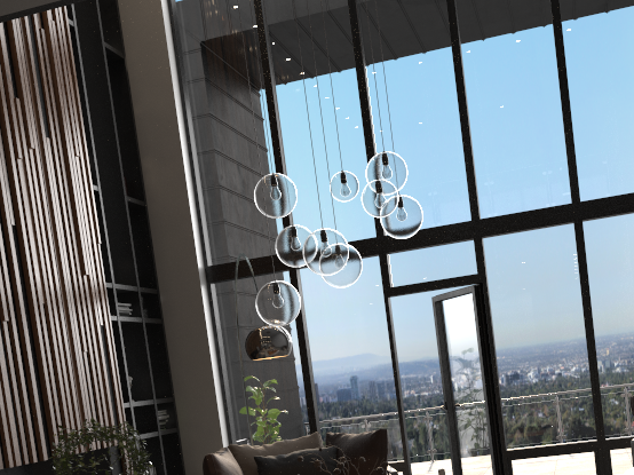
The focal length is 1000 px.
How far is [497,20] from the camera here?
9.36m

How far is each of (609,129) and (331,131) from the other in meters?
2.44

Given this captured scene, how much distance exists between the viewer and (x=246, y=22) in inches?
391

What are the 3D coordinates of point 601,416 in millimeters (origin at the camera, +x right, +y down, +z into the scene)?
(2476, 1525, 8641)

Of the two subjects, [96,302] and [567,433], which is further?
[567,433]

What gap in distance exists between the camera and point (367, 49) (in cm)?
963

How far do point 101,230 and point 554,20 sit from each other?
421 centimetres

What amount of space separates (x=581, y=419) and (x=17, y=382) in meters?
4.90

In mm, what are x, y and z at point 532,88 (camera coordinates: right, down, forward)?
(1858, -1235, 9218)

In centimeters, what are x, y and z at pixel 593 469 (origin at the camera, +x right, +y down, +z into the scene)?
(245, 202, 869)

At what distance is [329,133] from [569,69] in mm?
2148

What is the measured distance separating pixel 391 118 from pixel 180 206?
2092 millimetres

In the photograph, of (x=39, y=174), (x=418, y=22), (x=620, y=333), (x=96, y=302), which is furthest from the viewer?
(x=418, y=22)

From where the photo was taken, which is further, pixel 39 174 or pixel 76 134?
pixel 76 134

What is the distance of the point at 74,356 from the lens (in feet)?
24.3

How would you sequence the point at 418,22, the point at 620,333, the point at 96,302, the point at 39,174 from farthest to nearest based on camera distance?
the point at 418,22 > the point at 620,333 > the point at 96,302 > the point at 39,174

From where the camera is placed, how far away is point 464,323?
9408 millimetres

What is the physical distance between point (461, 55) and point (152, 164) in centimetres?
295

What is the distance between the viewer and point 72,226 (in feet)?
25.6

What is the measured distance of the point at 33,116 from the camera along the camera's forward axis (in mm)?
7613

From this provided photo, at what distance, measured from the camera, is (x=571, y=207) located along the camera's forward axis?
8.91 meters

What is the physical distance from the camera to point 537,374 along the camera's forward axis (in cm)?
893

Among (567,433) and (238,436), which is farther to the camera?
(238,436)
